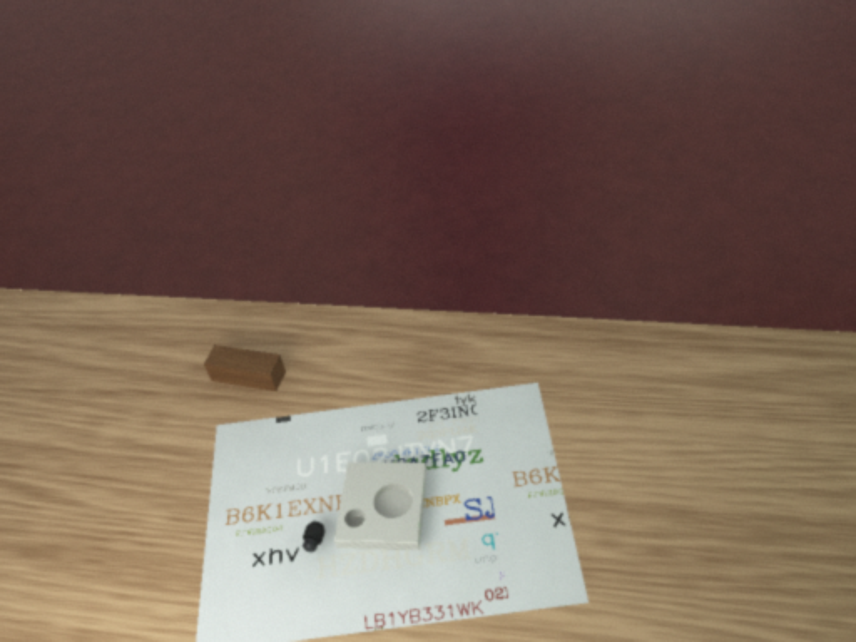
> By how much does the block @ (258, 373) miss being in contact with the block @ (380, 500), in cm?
18.3 cm
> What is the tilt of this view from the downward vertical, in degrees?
43°
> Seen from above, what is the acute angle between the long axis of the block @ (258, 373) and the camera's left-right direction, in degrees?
15°
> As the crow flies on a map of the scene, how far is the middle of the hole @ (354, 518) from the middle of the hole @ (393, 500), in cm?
5.3 cm
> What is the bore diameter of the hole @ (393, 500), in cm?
5.0 cm
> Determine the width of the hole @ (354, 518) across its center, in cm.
2.6 cm
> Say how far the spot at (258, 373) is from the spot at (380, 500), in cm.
26.9 cm
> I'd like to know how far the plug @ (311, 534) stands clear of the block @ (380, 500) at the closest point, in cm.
1.5 cm
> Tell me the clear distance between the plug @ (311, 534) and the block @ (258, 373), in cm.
23.7 cm
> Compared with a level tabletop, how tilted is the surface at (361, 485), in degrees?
0°
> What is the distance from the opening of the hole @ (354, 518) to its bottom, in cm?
1.9 cm
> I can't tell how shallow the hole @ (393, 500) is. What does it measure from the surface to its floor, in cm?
1.4 cm
